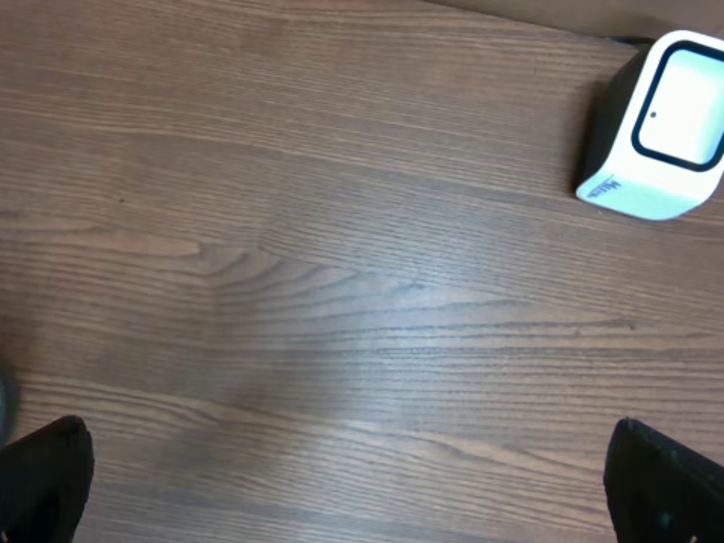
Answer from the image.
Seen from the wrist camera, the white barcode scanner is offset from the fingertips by twenty-five centimetres right.
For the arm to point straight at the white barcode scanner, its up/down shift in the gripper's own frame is three centimetres up.
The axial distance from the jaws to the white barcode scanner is thirty-one centimetres.
